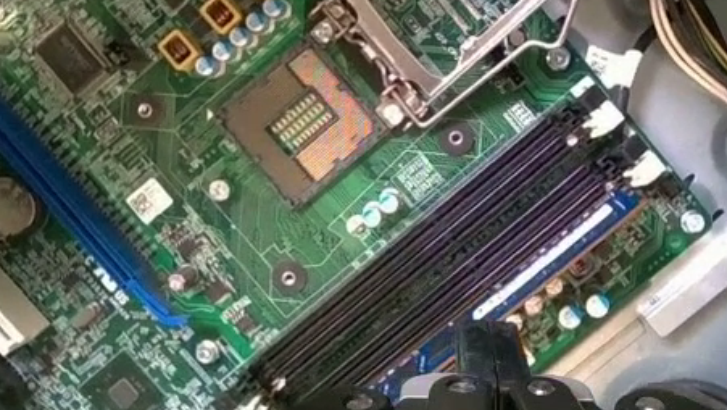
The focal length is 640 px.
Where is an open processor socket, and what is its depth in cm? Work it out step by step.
Location: (315, 121)
Edge pixels: (263, 80), (340, 171)
Size in the image = sqrt((340 - 263)^2 + (171 - 80)^2) = 119 px
Real size: about 4.0 cm
Distance from the camera = focal length * real size / size in the image = 640 * 4.0 / 119 = 21.5 cm
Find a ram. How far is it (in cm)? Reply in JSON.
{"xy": [573, 251], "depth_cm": 18.4}
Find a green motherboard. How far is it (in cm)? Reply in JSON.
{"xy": [120, 71], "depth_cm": 21.4}
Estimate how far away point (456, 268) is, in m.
0.21
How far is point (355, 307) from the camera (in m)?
0.21
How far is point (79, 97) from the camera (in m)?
0.21
